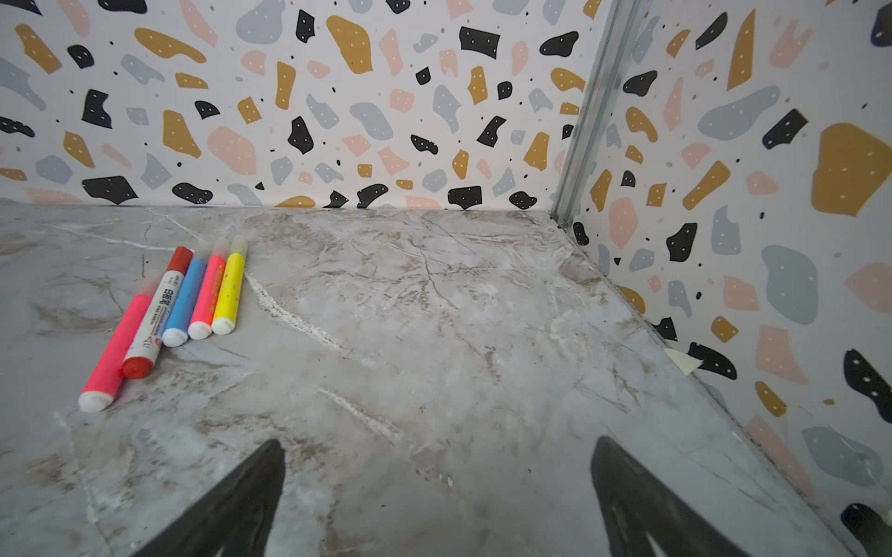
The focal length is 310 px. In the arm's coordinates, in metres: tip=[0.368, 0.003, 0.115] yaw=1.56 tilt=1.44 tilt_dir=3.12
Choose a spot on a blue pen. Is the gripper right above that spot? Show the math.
Blue pen: pixel (174, 335)
Spot straight below the gripper: below the picture
Offset right in the picture ≈ -0.193 m
Offset up in the picture ≈ 0.126 m
Picture right, in the arm's axes = (cos(yaw), sin(yaw)) = (cos(1.56), sin(1.56)) = (0.011, 1.000)
Picture up, in the arm's axes = (-sin(yaw), cos(yaw)) = (-1.000, 0.011)
Move = offset right · picture right + offset up · picture up = -0.193 · (0.011, 1.000) + 0.126 · (-1.000, 0.011) = (-0.128, -0.192) m
Target = tip + move = (0.368, 0.003) + (-0.128, -0.192) = (0.240, -0.189) m
Distance to move = √((-0.128)² + (-0.192)²) = 0.231 m
Lined up (within 0.02 m)? 0.231 ≥ 0.02, so no
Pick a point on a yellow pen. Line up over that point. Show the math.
Yellow pen: pixel (230, 288)
Spot straight below the gripper: below the picture
Offset right in the picture ≈ -0.178 m
Offset up in the picture ≈ 0.178 m
Picture right, in the arm's axes = (cos(yaw), sin(yaw)) = (cos(1.56), sin(1.56)) = (0.011, 1.000)
Picture up, in the arm's axes = (-sin(yaw), cos(yaw)) = (-1.000, 0.011)
Move = offset right · picture right + offset up · picture up = -0.178 · (0.011, 1.000) + 0.178 · (-1.000, 0.011) = (-0.180, -0.176) m
Target = tip + move = (0.368, 0.003) + (-0.180, -0.176) = (0.188, -0.173) m
Distance to move = √((-0.180)² + (-0.176)²) = 0.252 m
Lined up before moving (within 0.02 m)? 0.252 ≥ 0.02, so no
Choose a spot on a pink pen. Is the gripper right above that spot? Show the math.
Pink pen: pixel (100, 391)
Spot straight below the gripper: below the picture
Offset right in the picture ≈ -0.208 m
Offset up in the picture ≈ 0.079 m
Picture right, in the arm's axes = (cos(yaw), sin(yaw)) = (cos(1.56), sin(1.56)) = (0.011, 1.000)
Picture up, in the arm's axes = (-sin(yaw), cos(yaw)) = (-1.000, 0.011)
Move = offset right · picture right + offset up · picture up = -0.208 · (0.011, 1.000) + 0.079 · (-1.000, 0.011) = (-0.081, -0.207) m
Target = tip + move = (0.368, 0.003) + (-0.081, -0.207) = (0.287, -0.204) m
Distance to move = √((-0.081)² + (-0.207)²) = 0.222 m
Lined up (within 0.02 m)? 0.222 ≥ 0.02, so no
